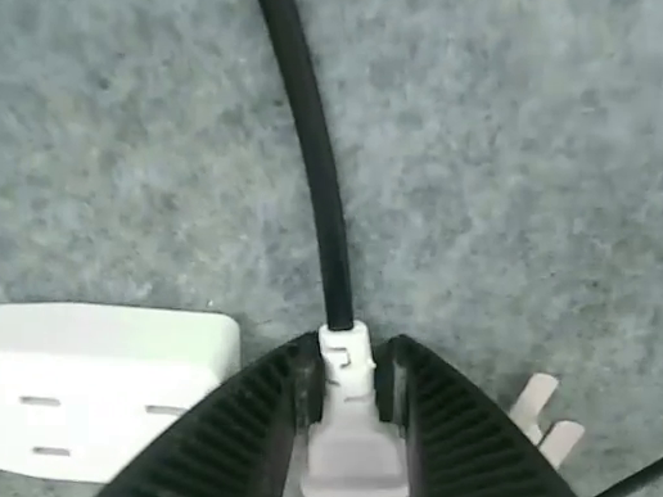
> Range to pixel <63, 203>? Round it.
Roughly 12 cm from the viewpoint.
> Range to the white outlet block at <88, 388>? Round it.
Roughly 12 cm from the viewpoint.
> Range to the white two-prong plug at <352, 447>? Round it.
Roughly 12 cm from the viewpoint.
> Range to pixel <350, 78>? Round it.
Roughly 11 cm from the viewpoint.
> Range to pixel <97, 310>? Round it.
Roughly 13 cm from the viewpoint.
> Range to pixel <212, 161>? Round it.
Roughly 12 cm from the viewpoint.
